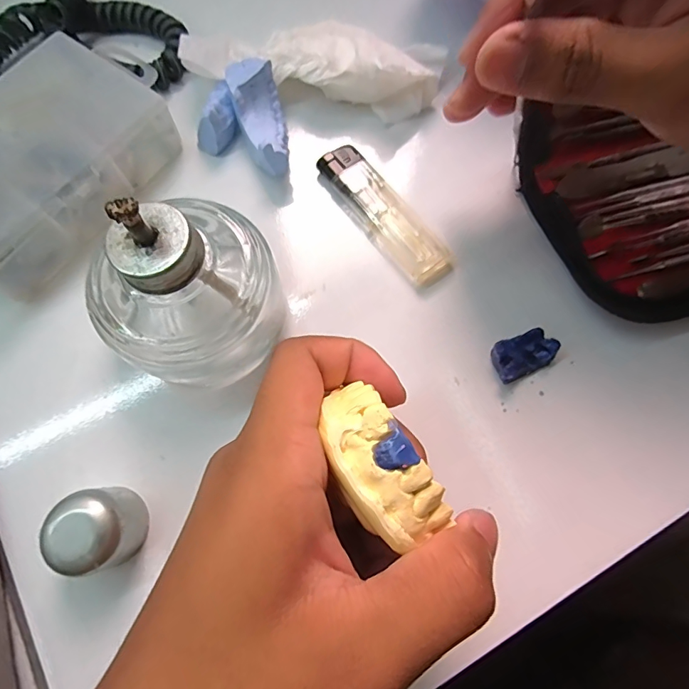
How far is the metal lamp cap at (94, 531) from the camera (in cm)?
17.1
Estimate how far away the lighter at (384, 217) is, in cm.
22.3
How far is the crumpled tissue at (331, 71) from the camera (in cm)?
23.5
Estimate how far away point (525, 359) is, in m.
0.20
